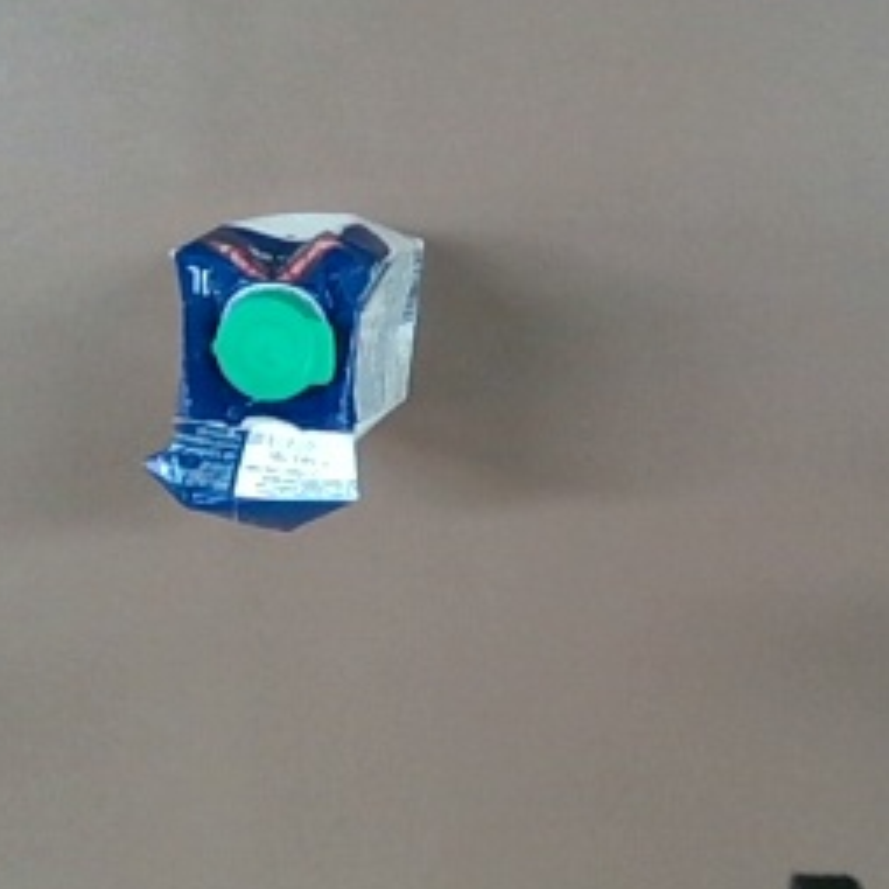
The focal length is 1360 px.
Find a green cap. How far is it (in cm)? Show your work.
Position in the image: (278, 337)
Edges: (215, 343), (334, 343)
Apparent span = 334 - 215 = 119 px
Actual span ≈ 3.4 cm
Depth = focal length · actual span / apparent span = 1360 · 3.4 / 119 = 38.9 cm
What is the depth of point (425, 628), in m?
0.600
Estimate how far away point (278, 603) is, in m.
0.599
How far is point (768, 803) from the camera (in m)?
0.612
